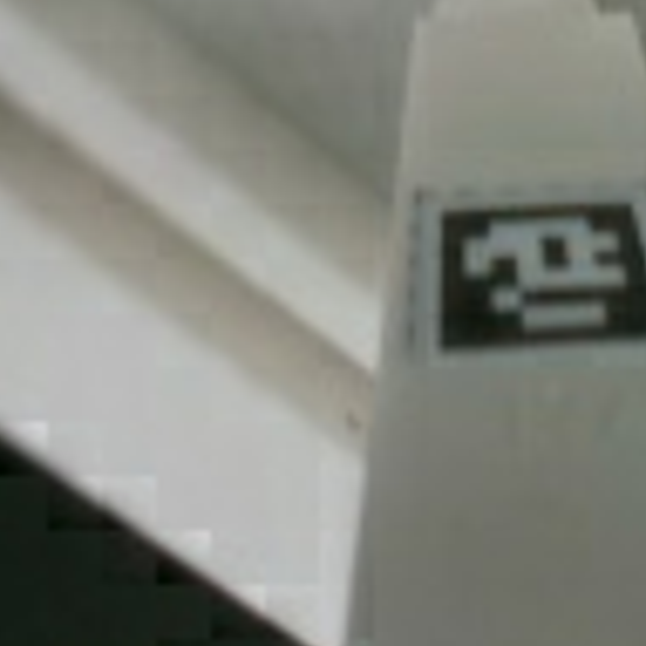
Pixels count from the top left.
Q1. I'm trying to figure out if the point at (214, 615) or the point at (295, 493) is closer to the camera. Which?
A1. point at (295, 493)

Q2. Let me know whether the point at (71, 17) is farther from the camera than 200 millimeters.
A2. No

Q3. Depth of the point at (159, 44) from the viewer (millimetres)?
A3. 180

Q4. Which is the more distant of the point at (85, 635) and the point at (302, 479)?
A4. point at (85, 635)

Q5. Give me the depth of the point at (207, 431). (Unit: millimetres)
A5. 164

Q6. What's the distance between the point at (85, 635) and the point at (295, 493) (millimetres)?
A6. 62

